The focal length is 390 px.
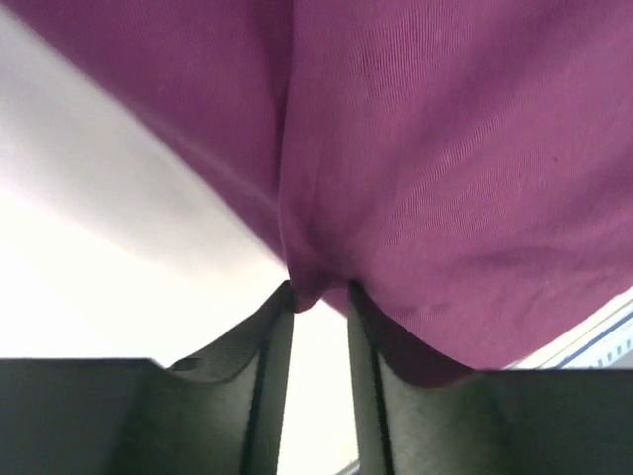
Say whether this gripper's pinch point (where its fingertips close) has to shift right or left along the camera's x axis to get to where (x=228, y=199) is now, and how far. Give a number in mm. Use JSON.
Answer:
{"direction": "left", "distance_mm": 32}

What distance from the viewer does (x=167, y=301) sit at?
0.572ft

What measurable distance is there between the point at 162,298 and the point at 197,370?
113 mm

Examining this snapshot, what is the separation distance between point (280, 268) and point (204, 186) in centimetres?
5.5

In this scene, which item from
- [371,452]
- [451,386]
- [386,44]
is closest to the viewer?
[451,386]

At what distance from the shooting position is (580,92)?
124 mm

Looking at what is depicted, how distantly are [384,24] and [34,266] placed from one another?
0.15 metres

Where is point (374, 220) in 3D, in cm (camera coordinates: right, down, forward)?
(1.7, -0.7, 13.0)

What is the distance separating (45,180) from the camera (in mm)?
132

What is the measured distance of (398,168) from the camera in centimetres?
12.3

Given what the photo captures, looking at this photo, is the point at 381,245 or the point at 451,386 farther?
the point at 381,245

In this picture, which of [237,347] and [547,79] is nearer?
[237,347]

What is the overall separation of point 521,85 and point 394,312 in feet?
0.30

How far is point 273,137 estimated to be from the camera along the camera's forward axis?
114 millimetres

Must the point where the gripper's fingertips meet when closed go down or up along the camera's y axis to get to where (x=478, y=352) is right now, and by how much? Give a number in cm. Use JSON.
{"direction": "down", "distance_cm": 3.4}

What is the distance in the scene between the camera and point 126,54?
0.320ft

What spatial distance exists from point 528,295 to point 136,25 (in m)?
0.17

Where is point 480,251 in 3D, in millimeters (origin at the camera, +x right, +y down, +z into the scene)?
(61, 4, 149)

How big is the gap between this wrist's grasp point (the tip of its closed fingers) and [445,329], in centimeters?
6.2

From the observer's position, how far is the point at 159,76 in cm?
10.1

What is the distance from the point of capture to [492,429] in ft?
0.11

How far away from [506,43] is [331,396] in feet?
0.73

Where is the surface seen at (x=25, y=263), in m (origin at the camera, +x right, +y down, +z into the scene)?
(-0.113, 0.009, 0.144)

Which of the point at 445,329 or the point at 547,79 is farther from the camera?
the point at 445,329

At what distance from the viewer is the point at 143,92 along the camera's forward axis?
4.05 inches

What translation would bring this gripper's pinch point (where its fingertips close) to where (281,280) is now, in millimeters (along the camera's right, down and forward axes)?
(-19, -1, 40)

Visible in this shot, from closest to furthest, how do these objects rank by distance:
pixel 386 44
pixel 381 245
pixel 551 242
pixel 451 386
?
pixel 451 386, pixel 386 44, pixel 381 245, pixel 551 242
